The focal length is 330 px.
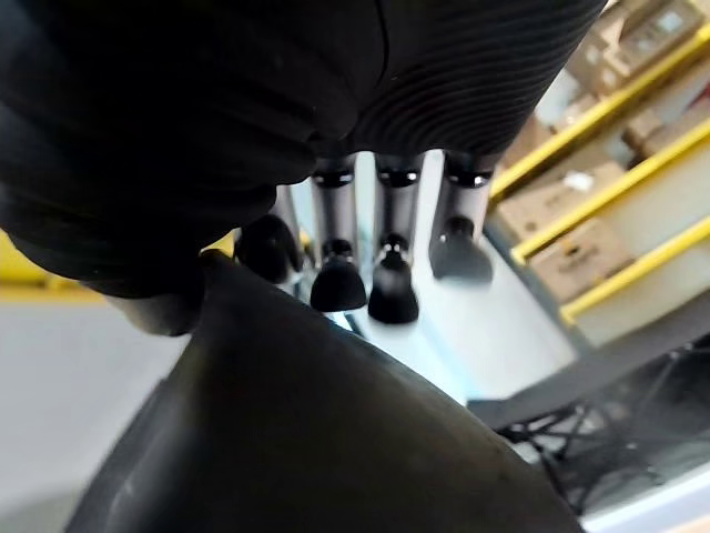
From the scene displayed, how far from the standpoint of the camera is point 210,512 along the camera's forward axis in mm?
42

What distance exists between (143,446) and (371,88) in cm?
7.0

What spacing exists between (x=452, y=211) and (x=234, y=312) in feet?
0.284

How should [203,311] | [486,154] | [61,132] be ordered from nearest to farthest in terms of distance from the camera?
[61,132], [203,311], [486,154]

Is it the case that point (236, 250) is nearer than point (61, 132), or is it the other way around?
point (61, 132)

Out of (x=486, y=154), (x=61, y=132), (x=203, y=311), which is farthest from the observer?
(x=486, y=154)

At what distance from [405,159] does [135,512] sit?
109mm

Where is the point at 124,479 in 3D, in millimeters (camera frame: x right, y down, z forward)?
(-31, 27, 46)

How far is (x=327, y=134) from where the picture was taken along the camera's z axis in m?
0.063

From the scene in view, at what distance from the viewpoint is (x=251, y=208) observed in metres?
0.067

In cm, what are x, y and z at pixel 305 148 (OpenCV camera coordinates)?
(-0.8, -2.5, 6.2)

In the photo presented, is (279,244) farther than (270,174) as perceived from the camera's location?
Yes

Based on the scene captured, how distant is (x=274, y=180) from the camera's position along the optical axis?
2.50 inches

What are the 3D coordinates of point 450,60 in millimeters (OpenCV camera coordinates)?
(19, -41, 62)

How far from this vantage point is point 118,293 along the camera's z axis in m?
0.069

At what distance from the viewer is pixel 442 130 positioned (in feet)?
0.265

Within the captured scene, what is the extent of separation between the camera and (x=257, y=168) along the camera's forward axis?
58 millimetres

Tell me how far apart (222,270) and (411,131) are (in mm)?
54

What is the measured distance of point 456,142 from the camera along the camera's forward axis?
8.7cm

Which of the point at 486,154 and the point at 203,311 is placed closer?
the point at 203,311

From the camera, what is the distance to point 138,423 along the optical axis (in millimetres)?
53

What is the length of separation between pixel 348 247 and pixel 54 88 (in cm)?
10.5
